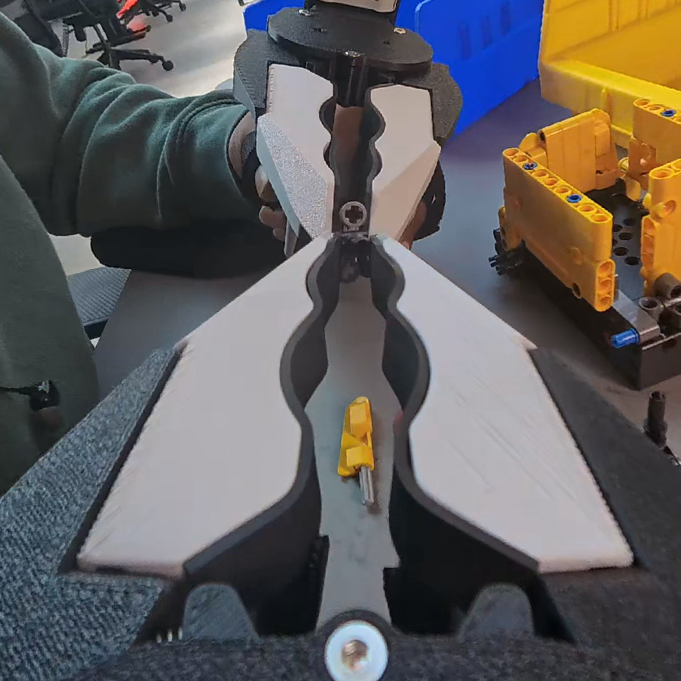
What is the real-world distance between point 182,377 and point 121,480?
2.0cm

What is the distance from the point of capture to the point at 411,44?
235 mm

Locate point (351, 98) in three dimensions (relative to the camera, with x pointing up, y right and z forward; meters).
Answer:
(0.105, 0.005, 0.230)

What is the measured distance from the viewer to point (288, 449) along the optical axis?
7.9 centimetres

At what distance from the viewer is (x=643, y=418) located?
0.686 feet

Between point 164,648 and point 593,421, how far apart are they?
61 mm

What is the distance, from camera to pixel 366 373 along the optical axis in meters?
0.267

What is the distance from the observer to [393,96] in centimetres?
20.8

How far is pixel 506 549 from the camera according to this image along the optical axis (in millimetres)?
66

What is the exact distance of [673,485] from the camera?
73 mm

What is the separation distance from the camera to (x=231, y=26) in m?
4.044

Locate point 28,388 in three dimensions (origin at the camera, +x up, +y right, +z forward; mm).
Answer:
(-19, -134, 250)

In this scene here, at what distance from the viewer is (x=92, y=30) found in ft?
13.730

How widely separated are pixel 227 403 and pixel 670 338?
0.591 feet

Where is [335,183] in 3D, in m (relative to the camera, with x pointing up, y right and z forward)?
(0.049, -0.001, 0.165)

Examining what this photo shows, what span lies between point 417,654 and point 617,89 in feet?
1.065
